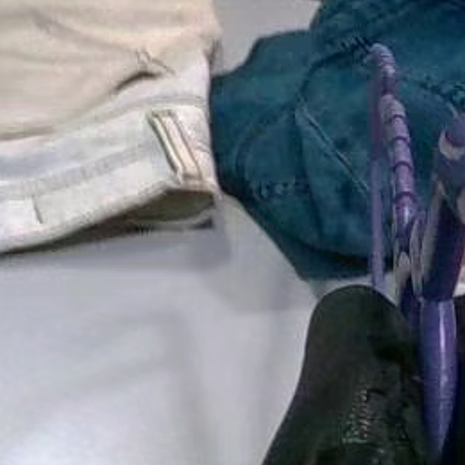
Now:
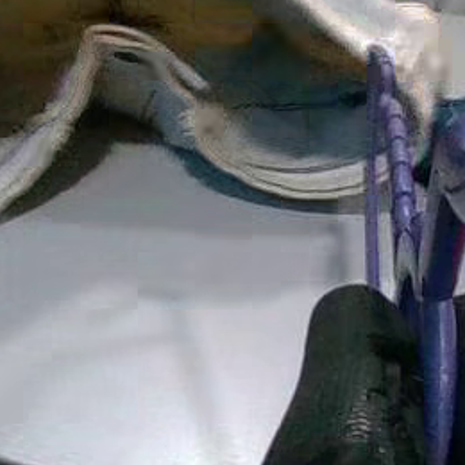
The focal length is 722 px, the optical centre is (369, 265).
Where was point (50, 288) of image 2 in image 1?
out of view
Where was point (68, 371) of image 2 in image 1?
out of view
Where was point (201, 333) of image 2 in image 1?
out of view
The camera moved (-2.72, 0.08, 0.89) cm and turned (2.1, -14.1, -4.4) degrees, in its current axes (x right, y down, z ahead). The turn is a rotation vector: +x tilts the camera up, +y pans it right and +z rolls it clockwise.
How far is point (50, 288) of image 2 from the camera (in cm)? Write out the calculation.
Same point in image 1: out of view, so can't triangulate
Estimated depth ≈ 28.5 cm
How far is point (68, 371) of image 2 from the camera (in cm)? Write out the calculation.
Same point in image 1: out of view, so can't triangulate
Estimated depth ≈ 24.5 cm
